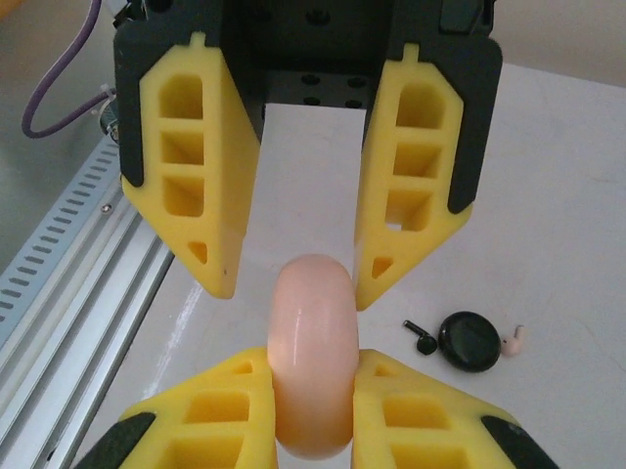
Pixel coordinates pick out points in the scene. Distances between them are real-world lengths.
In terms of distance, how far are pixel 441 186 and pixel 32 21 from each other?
0.644 meters

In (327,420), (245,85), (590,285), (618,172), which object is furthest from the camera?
(618,172)

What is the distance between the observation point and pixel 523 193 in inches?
16.06

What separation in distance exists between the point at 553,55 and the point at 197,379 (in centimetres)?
69.0

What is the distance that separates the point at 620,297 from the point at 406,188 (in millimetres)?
378

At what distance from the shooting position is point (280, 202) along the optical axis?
38.7 centimetres

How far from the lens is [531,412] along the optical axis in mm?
297

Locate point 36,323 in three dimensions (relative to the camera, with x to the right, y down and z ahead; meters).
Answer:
(-0.225, 0.073, 0.312)

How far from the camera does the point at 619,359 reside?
1.057 feet

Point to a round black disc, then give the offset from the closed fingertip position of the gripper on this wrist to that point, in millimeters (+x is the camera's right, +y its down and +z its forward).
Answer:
[468, 341], offset (124, 52, 210)

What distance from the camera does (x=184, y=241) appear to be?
9.5 centimetres

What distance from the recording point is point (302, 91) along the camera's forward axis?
0.434 feet

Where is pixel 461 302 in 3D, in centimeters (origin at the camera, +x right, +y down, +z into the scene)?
(13.3, 6.0, 34.1)

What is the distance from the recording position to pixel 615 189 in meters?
0.418

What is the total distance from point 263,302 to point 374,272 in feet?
0.818

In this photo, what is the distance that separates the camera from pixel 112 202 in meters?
0.376

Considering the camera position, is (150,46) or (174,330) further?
(174,330)

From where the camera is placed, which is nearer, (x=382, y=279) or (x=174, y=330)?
(x=382, y=279)
